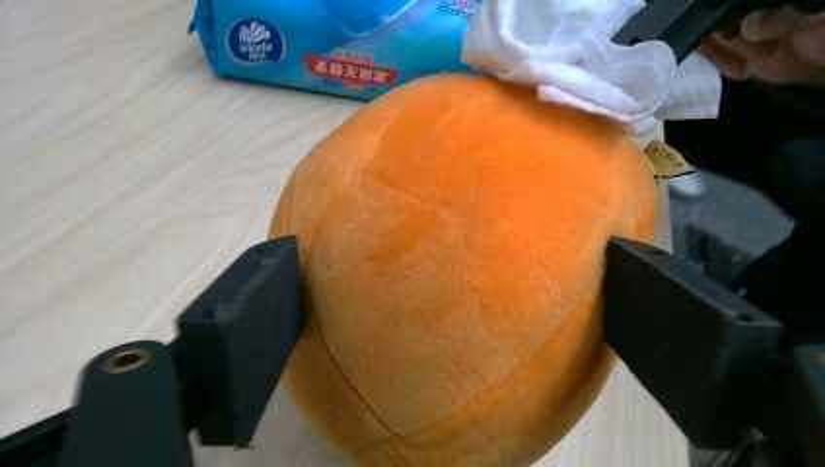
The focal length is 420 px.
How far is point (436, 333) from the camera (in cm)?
7.7
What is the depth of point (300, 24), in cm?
26.1
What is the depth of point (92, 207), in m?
0.20
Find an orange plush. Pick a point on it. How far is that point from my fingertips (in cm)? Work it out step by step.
Where the fingertips would meet: at (448, 261), depth: about 11.4 cm
Orange plush: at (460, 199), depth: about 8.1 cm
Forward = object depth - fingertip depth = 8.1 - 11.4 = -3.3 cm
Right of the fingertips: about 0.0 cm
Down from the fingertips: about -1.4 cm
Distance = sqrt(forward^2 + right^2 + down^2) = sqrt((-3.3)^2 + 0.0^2 + (-1.4)^2) = 3.6 cm
